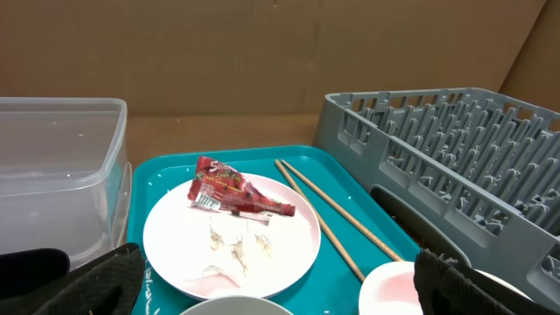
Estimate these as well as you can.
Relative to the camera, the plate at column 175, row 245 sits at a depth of 282 mm.
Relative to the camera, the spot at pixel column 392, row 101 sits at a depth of 584 mm.
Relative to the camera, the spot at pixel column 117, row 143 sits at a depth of 267 mm.
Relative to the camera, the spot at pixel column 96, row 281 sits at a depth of 72 mm.
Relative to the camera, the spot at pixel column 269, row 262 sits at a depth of 282 mm.
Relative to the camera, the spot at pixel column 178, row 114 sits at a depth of 586 mm.
